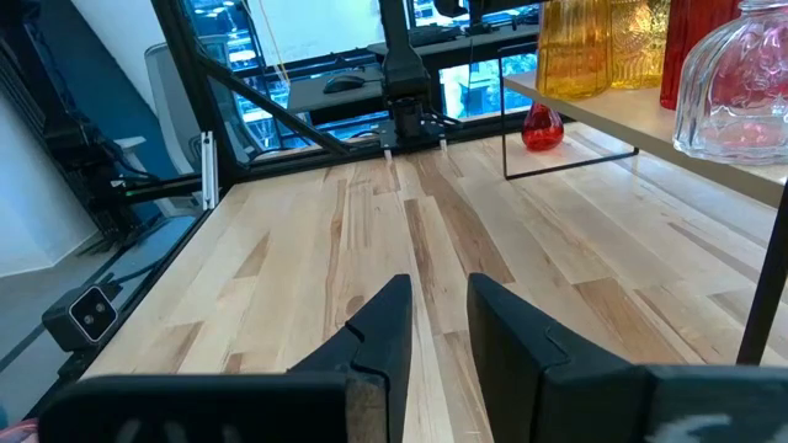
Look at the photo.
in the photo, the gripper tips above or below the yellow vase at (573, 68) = below
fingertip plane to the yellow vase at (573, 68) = 11.1 inches
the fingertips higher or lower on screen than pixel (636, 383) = higher
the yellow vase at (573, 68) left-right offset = right 5.5 inches
